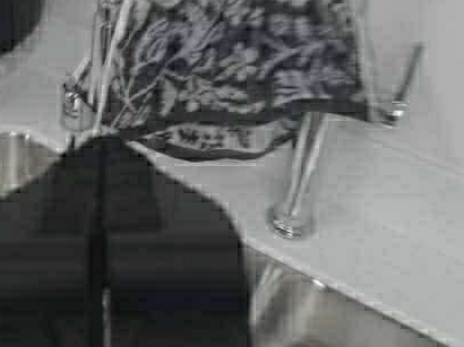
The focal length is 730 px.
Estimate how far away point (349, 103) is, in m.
0.606
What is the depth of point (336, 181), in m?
0.750
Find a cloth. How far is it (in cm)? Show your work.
Location: (213, 76)
Edge pixels: (103, 74), (367, 69)
Size in pixels = √((367 − 103)² + (74 − 69)²) = 264 px
Real size ≈ 20.9 cm
Distance from the camera = focal length × real size ÷ size in pixels = 730 × 20.9 ÷ 264 = 57.8 cm
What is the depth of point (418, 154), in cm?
69.1
